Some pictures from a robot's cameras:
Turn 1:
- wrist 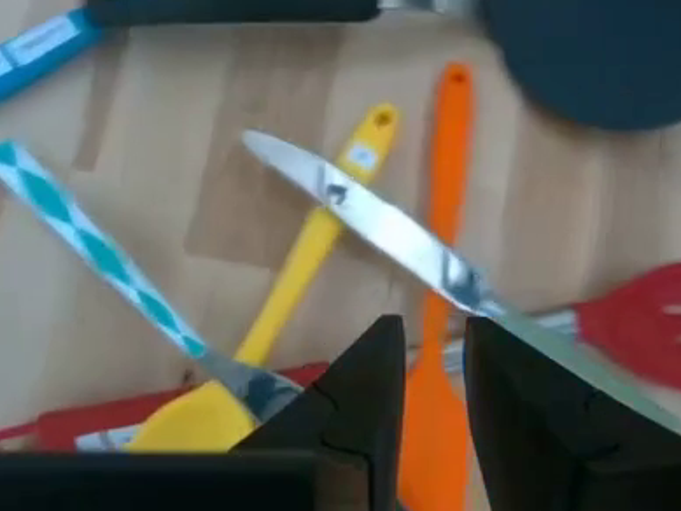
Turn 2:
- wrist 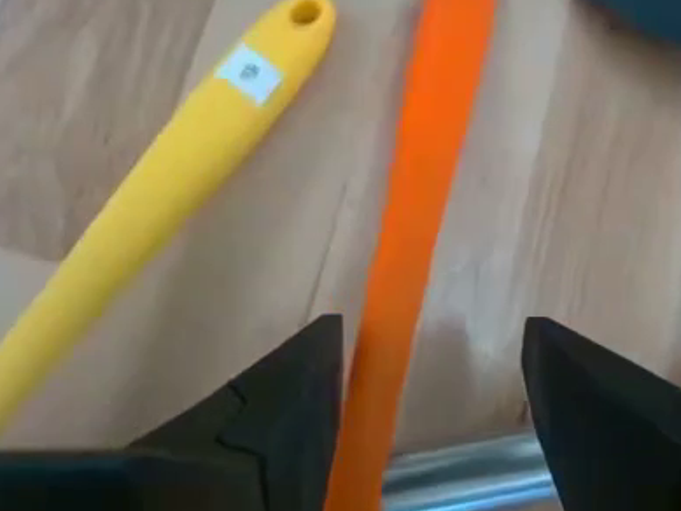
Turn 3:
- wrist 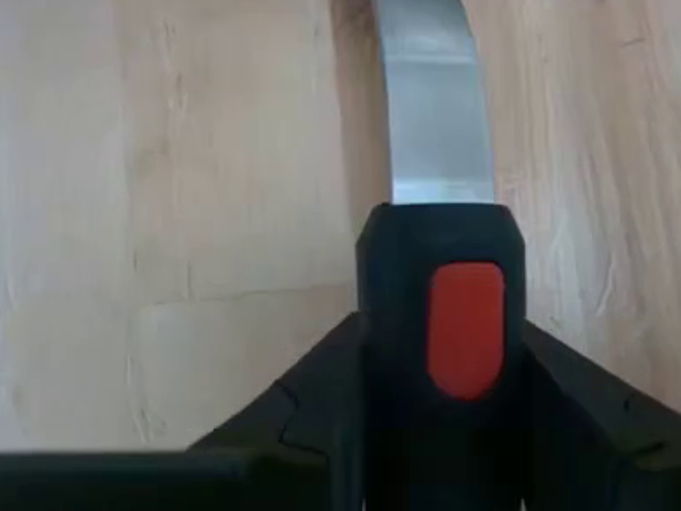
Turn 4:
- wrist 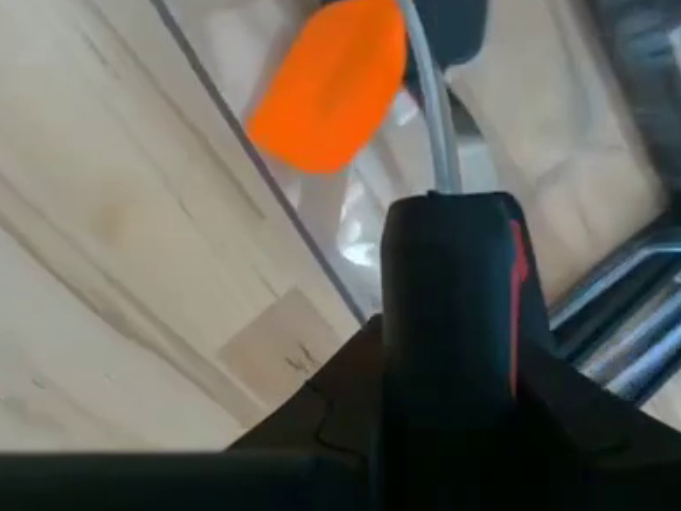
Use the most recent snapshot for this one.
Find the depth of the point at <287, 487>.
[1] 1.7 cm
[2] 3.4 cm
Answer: 2
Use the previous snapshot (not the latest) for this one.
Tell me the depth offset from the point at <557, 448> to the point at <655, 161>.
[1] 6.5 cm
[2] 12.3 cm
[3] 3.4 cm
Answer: 3
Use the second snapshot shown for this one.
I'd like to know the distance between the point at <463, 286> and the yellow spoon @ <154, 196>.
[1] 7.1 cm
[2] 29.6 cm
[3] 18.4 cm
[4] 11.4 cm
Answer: 1
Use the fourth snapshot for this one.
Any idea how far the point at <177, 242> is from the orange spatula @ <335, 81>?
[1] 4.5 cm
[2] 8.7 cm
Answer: 2
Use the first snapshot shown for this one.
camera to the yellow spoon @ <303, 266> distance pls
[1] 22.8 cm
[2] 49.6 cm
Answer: 1
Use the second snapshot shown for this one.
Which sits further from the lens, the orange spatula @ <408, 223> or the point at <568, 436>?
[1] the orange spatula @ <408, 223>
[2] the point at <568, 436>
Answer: 1
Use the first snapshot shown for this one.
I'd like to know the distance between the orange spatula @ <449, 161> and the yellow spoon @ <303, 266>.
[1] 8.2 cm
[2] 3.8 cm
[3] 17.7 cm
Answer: 1
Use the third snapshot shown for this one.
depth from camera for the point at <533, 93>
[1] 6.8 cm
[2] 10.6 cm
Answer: 2
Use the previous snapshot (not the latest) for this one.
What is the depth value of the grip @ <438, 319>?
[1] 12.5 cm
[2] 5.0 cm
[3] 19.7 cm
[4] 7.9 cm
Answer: 4
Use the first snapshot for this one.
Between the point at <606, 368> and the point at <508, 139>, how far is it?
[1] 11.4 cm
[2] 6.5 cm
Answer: 1
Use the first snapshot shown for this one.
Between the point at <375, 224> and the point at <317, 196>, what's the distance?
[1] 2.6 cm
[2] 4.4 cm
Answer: 1
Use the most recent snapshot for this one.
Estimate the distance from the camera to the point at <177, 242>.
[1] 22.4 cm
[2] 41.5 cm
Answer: 1
